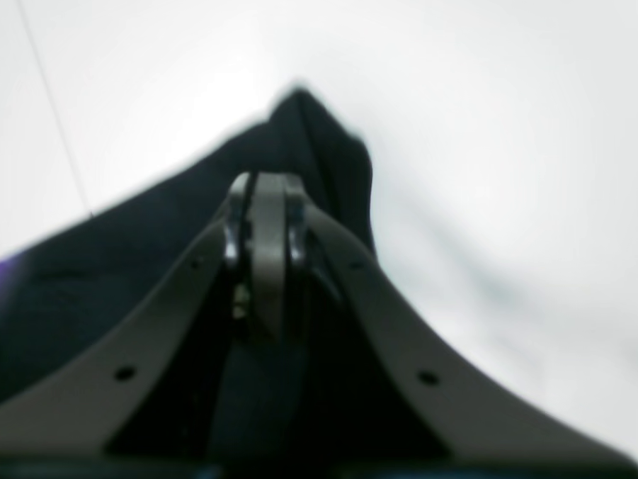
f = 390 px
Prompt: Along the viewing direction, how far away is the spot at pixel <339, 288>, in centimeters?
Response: about 8.2 cm

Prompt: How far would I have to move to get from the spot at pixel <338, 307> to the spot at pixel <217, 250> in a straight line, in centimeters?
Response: about 3.1 cm

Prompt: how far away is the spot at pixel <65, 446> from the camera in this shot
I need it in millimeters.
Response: about 43 mm

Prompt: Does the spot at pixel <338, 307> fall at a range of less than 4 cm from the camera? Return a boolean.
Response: false

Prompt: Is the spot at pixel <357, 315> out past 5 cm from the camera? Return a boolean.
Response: true

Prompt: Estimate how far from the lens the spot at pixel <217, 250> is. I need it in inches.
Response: about 3.5 in

